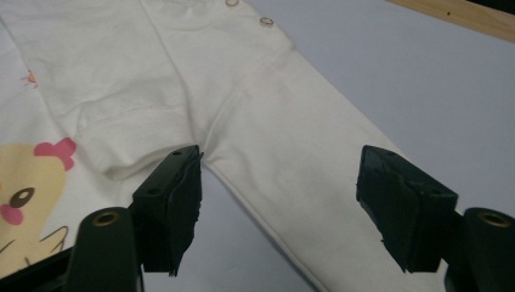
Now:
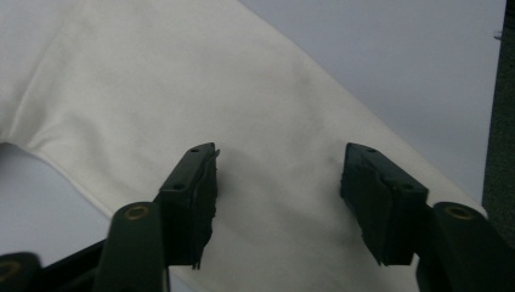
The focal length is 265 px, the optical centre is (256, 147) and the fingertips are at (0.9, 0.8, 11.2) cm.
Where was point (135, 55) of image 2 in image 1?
[276, 117]
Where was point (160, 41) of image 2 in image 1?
[293, 112]
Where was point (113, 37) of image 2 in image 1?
[263, 103]
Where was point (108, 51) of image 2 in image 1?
[259, 112]
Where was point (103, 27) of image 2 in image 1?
[257, 96]
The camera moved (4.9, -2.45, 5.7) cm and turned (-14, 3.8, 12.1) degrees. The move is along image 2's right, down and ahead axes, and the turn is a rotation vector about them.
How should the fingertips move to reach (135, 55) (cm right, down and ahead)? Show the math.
In image 1: (276, 117)
Lens distortion: small
Without the rotation = (276, 117) rotated by (14, -3.8, -12.1) degrees = (245, 47)
Disparity in x = 245 - 135 = 110 px
Pixels from centre = 245 - 256 = -11 px
Depth = (focal length · move right - pixels from centre · move ahead) / disparity = (265 · 4.9 - (-11) · 5.7) / 110 = (1298.5 - (-62.7)) / 110 = 1361.2 / 110 = 12.4 cm
Right of the camera = (x - centre x) · depth / focal length = (135 - 256) · 12.4 / 265 = -5.7 cm
Down from the camera = (y - centre y) · depth / focal length = (55 - 147) · 12.4 / 265 = -4.3 cm
From the fingertips = (right, down, depth) - fingertips = (-5.7, -4.3, 12.4) - (0.9, 0.8, 11.2) = (-6.6, -5.1, 1.2) cm
Between the fingers? no
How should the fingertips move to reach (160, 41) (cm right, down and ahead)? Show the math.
In image 1: (293, 112)
Lens distortion: small
Without the rotation = (293, 112) rotated by (14, -3.8, -12.1) degrees = (261, 38)
Disparity in x = 261 - 160 = 101 px
Pixels from centre = 261 - 256 = 5 px
Depth = (focal length · move right - pixels from centre · move ahead) / disparity = (265 · 4.9 - 5 · 5.7) / 101 = (1298.5 - 28.5) / 101 = 1270 / 101 = 12.6 cm
Right of the camera = (x - centre x) · depth / focal length = (160 - 256) · 12.6 / 265 = -4.6 cm
Down from the camera = (y - centre y) · depth / focal length = (41 - 147) · 12.6 / 265 = -5.0 cm
From the fingertips = (right, down, depth) - fingertips = (-4.6, -5.0, 12.6) - (0.9, 0.8, 11.2) = (-5.5, -5.8, 1.4) cm
Between the fingers? no
